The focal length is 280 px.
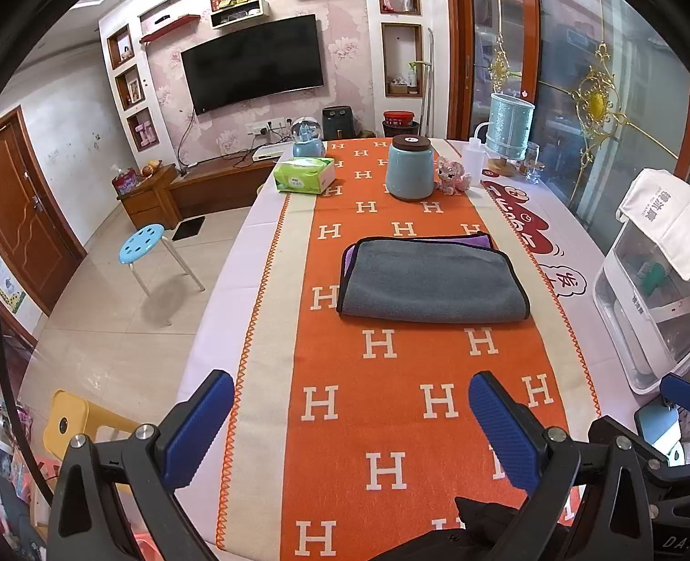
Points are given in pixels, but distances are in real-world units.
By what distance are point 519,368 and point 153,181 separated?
2574 mm

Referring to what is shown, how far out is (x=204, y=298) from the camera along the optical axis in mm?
1517

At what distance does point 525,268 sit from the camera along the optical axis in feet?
1.490

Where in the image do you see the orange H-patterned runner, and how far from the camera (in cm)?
[386, 395], 32.8 cm

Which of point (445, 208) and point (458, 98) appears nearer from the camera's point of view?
point (445, 208)

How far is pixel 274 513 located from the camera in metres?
0.228

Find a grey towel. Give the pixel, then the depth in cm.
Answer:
(433, 281), 43.5 cm

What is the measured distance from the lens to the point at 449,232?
1.772 ft

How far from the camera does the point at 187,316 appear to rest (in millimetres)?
1430

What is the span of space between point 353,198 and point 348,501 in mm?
608

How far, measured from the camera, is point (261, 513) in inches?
8.98

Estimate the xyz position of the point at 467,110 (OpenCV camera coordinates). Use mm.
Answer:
(716, -1020, 1327)

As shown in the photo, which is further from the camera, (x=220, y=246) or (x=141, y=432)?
(x=220, y=246)

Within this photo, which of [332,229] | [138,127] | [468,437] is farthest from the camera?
[138,127]

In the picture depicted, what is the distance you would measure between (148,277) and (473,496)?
220.5 centimetres

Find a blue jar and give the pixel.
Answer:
(409, 169)

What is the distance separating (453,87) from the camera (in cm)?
130.0

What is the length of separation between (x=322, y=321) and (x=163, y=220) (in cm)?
234.8

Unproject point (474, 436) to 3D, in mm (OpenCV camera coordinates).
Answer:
(156, 186, 274)

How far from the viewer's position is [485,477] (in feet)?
0.772
